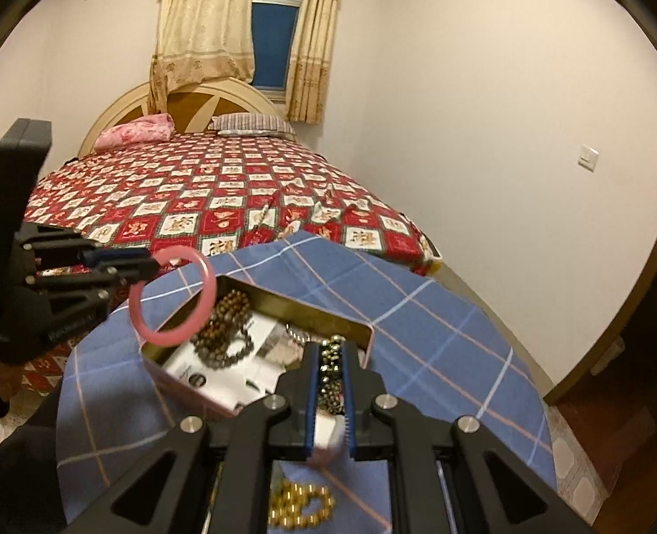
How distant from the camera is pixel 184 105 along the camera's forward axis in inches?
64.63

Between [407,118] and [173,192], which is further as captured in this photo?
[407,118]

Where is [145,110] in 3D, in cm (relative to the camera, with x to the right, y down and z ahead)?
(-145.4, -128.5, 150.7)

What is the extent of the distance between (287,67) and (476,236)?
2027 millimetres

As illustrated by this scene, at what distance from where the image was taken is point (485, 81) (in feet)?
3.44

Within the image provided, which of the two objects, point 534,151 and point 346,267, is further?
point 534,151

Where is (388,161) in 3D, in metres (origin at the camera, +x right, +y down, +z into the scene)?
(0.480, -0.857, 2.028)

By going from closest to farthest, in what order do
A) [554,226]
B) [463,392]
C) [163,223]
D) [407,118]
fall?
1. [463,392]
2. [163,223]
3. [554,226]
4. [407,118]

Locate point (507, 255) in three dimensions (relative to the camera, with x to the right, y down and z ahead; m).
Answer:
(0.916, -0.071, 1.159)

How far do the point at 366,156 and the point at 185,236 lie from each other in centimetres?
215.5

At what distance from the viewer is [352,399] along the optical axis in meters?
0.08

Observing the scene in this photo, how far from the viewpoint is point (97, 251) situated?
14.1cm

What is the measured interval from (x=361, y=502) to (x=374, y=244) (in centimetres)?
47.2

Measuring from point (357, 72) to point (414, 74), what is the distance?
692 millimetres

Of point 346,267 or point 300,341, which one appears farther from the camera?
point 346,267

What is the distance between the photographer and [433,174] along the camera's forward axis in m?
1.59

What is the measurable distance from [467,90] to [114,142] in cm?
224.1

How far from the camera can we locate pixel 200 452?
0.05 m

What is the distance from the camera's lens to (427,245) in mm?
636

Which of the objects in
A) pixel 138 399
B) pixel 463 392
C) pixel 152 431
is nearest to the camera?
pixel 152 431

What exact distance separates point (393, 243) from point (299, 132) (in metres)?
2.04

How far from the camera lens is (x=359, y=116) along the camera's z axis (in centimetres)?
228.3

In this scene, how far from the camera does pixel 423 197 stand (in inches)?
67.62
